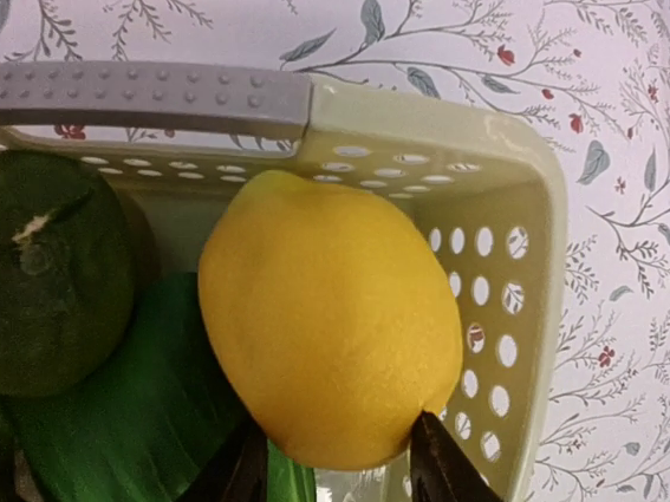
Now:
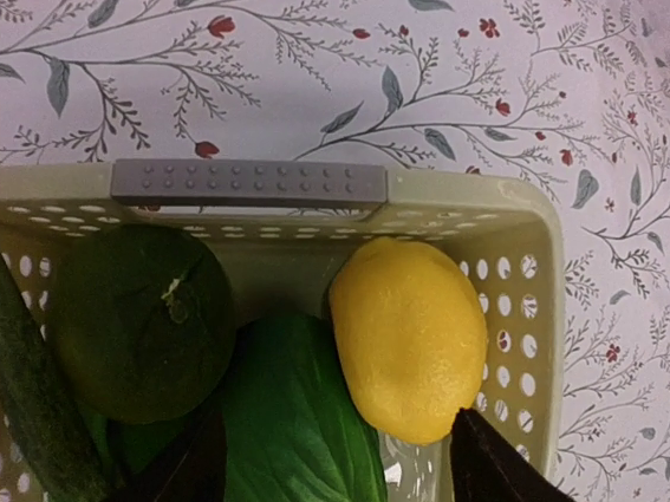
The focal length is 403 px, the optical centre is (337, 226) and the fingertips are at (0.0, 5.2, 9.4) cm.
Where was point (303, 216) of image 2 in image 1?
[215, 148]
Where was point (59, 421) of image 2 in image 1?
out of view
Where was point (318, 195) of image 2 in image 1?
[208, 109]
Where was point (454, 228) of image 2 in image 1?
[422, 182]
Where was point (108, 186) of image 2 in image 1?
out of view
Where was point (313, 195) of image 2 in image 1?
[201, 109]
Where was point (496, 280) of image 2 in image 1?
[474, 257]
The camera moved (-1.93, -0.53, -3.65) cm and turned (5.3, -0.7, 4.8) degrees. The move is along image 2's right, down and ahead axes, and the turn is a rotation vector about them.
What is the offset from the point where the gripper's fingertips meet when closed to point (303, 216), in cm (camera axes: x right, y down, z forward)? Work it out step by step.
In image 1: (215, 148)
Lens distortion: small
Without the rotation = (215, 148) rotated by (-5.3, 0.7, -4.8) degrees = (217, 196)
Parallax in x = 217 - 303 = -86 px
Pixels from centre = 217 - 337 = -120 px
Depth = (focal length · move right - pixels from centre · move ahead) / parallax = (403 · (-1.93) - (-120) · (-3.65)) / (-86) = (-777.79 - 438) / (-86) = -1215.79 / (-86) = 14.1 cm
Right of the camera = (x - centre x) · depth / focal length = (303 - 337) · 14.1 / 403 = -1.2 cm
Down from the camera = (y - centre y) · depth / focal length = (216 - 226) · 14.1 / 403 = -0.3 cm
Offset = (right, down, depth) - fingertips = (-1.2, -0.3, 14.1) - (0.0, 5.2, 9.4) = (-1.2, -5.5, 4.7) cm
Between the fingers? no
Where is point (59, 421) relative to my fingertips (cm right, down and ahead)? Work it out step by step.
In image 1: out of view, so can't triangulate
Depth by eye ≈ 9.9 cm
Right of the camera ≈ -9.0 cm
Down from the camera ≈ 6.3 cm
Offset = (right, down, depth) - fingertips = (-9.0, 6.3, 9.9) - (0.0, 5.2, 9.4) = (-9.0, 1.1, 0.5) cm
Between the fingers? no
